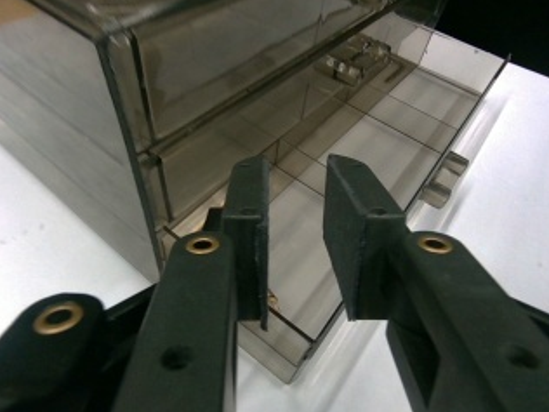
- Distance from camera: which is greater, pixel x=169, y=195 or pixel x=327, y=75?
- My answer is pixel x=327, y=75.
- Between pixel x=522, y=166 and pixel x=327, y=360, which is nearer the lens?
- Pixel x=327, y=360 is in front.
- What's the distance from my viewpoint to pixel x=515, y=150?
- Maybe 22.2 cm.
